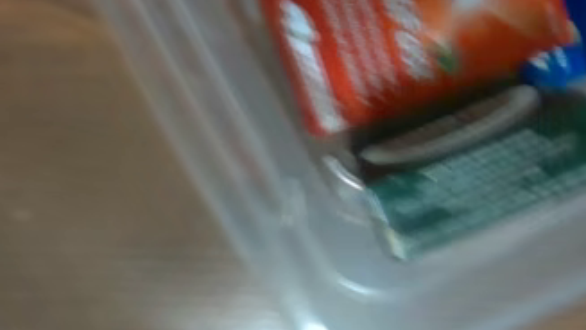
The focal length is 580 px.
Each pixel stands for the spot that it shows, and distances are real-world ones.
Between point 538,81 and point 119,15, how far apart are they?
0.143m

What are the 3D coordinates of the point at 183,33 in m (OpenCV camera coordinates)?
(-0.038, -0.045, 0.211)

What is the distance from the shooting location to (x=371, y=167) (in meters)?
0.163

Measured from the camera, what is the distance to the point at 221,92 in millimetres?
214

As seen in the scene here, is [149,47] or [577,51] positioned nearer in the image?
[577,51]

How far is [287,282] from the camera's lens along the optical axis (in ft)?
0.734

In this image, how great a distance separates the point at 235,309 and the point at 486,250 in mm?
100

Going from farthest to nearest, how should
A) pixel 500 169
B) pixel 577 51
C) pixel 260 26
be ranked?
pixel 260 26
pixel 577 51
pixel 500 169

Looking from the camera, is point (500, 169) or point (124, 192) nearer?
point (500, 169)

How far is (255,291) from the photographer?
0.225 m

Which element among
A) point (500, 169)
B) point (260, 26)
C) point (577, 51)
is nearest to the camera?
point (500, 169)

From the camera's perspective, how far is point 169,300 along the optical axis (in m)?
0.227

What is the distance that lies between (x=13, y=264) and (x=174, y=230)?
0.063 meters

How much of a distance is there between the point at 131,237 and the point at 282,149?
0.217 feet

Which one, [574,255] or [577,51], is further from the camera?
[574,255]

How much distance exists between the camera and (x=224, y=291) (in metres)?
0.226

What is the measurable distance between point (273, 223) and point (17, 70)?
0.105m

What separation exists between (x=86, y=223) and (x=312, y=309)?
9.1cm

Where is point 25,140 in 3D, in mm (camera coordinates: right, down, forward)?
(-96, -8, 220)

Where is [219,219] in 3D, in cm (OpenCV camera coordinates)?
(-2.7, 2.1, 22.1)

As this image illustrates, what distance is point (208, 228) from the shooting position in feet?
0.728

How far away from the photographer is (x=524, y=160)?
14.8 cm

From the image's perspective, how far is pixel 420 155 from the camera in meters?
0.158
